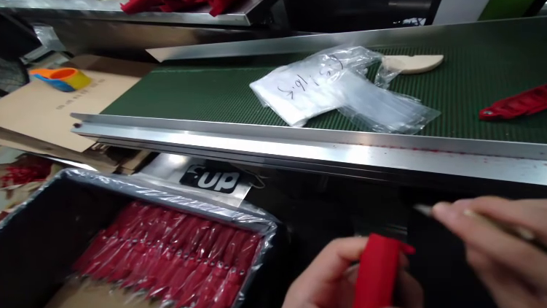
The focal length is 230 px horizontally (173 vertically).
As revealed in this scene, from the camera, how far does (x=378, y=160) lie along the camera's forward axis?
279 millimetres

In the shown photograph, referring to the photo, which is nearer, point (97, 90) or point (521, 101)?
point (521, 101)

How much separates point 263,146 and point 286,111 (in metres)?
0.090

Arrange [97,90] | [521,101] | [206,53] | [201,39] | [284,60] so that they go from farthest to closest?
[97,90], [201,39], [206,53], [284,60], [521,101]

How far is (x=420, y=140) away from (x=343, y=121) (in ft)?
0.387

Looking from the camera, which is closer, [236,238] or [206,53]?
[236,238]

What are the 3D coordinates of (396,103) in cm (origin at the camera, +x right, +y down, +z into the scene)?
(18.6, -10.3, 32.0)

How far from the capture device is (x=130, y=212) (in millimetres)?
707

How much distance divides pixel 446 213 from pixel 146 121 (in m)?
0.527

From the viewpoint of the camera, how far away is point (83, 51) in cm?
120.7

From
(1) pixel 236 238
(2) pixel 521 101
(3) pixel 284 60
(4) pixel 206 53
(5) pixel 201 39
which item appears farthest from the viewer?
(5) pixel 201 39

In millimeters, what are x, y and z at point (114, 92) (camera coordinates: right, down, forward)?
(-494, -264, 840)

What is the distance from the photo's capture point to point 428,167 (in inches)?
9.74

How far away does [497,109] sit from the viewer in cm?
24.2

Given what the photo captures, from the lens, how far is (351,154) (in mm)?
301

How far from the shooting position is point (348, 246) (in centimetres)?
14.2

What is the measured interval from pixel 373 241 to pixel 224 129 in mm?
332

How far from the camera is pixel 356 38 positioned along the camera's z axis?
1.441 feet

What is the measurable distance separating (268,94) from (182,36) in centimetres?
54.6

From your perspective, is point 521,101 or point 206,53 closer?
point 521,101

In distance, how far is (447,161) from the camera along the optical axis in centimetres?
24.2

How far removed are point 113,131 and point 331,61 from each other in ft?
1.588

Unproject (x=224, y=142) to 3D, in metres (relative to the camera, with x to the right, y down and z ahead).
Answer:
(-0.078, -0.027, 0.409)
